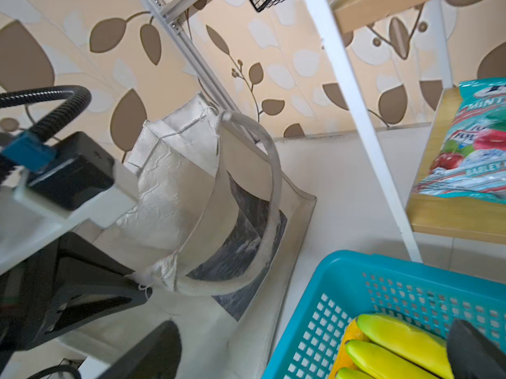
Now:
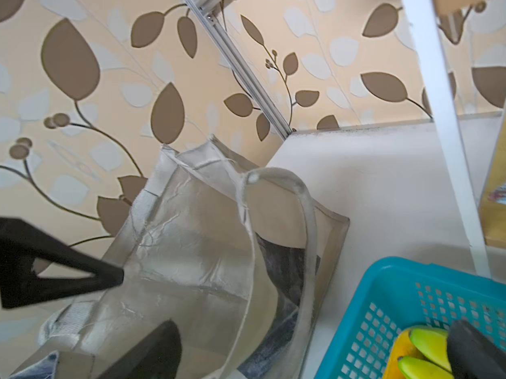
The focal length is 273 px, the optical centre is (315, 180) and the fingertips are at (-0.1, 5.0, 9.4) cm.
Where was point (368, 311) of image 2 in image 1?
[320, 302]
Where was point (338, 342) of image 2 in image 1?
[290, 331]
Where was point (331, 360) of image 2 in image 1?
[283, 347]
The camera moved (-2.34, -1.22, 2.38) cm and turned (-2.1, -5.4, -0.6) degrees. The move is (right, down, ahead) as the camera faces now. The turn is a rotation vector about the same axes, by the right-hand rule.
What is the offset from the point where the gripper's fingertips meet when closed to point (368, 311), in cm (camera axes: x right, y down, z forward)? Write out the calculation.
Same point in image 1: (320, 302)
Lens distortion: small
With the camera's turn undone = (320, 302) rotated by (2.1, 5.4, 0.6) degrees = (344, 291)
Disparity in x = 344 - 368 = -24 px
Pixels from centre = 344 - 315 = 29 px
Depth = (focal length × move right - pixels from centre × move ahead) / disparity = (273 × (-2.34) - 29 × 2.38) / (-24) = (-638.82 - 69.02) / (-24) = -707.84 / (-24) = 29.5 cm
Right of the camera ≈ 5.7 cm
Down from the camera ≈ 13.3 cm
From the fingertips = (right, down, depth) - fingertips = (5.7, 13.3, 29.5) - (-0.1, 5.0, 9.4) = (5.8, 8.3, 20.1) cm
Is that point where the fingertips would close? no
